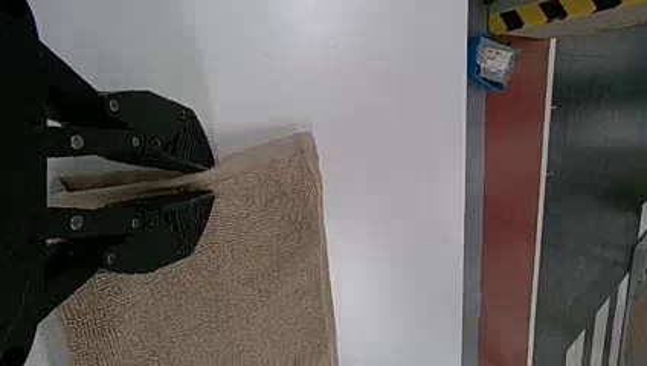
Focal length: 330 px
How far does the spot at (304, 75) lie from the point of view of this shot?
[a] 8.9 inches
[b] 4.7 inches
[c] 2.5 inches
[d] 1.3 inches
[a] 8.9 inches
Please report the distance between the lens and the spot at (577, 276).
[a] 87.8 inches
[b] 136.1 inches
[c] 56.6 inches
[b] 136.1 inches
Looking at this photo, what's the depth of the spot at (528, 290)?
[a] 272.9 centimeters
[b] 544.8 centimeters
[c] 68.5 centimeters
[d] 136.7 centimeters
[a] 272.9 centimeters
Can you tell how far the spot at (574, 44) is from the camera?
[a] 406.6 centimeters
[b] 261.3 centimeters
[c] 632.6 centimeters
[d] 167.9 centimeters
[b] 261.3 centimeters
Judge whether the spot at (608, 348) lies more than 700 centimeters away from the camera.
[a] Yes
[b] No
[b] No
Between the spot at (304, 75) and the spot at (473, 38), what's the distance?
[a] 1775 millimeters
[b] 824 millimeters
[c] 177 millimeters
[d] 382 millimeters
[a] 1775 millimeters
